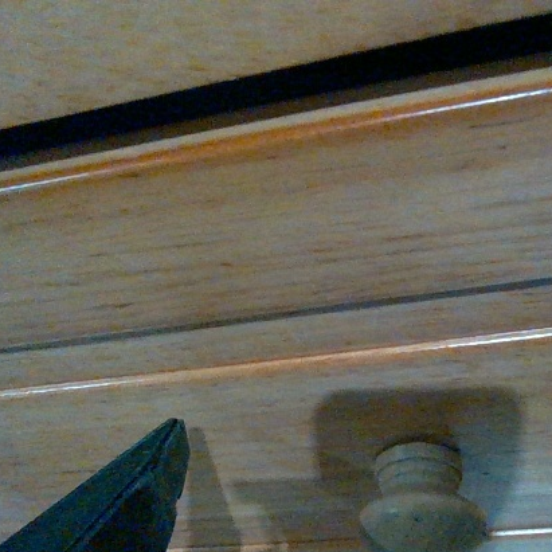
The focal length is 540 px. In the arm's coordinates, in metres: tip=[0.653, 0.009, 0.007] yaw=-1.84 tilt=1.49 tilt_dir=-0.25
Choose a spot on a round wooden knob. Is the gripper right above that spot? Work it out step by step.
Round wooden knob: at (422, 500)
Spot straight below the gripper: (398, 442)
Gap right in the image ≈ 0.003 m
Gap up in the image ≈ -0.007 m
Image right, in the arm's axes = (cos(yaw), sin(yaw)) = (cos(-1.84), sin(-1.84)) = (-0.266, -0.964)
Image up, in the arm's axes = (-sin(yaw), cos(yaw)) = (0.964, -0.266)
Move = gap right · image right + gap up · image up = 0.003 · (-0.266, -0.964) + (-0.007) · (0.964, -0.266) = (-0.008, -0.001) m
Target = tip + move = (0.653, 0.009) + (-0.008, -0.001) = (0.645, 0.008) m
Length of the move = √((-0.008)² + (-0.001)²) = 0.008 m
Lined up (within 0.02 m)? 0.008 < 0.02, so yes
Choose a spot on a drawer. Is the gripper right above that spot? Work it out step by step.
Drawer: at (352, 228)
Spot straight below the gripper: (398, 442)
Gap right in the image ≈ 0.000 m
Gap up in the image ≈ -0.001 m
Image right, in the arm's axes = (cos(yaw), sin(yaw)) = (cos(-1.84), sin(-1.84)) = (-0.266, -0.964)
Image up, in the arm's axes = (-sin(yaw), cos(yaw)) = (0.964, -0.266)
Move = gap right · image right + gap up · image up = 0.000 · (-0.266, -0.964) + (-0.001) · (0.964, -0.266) = (-0.001, 0.000) m
Target = tip + move = (0.653, 0.009) + (-0.001, 0.000) = (0.652, 0.009) m
Length of the move = √((-0.001)² + 0.000²) = 0.001 m
Lined up (within 0.02 m)? 0.001 < 0.02, so yes
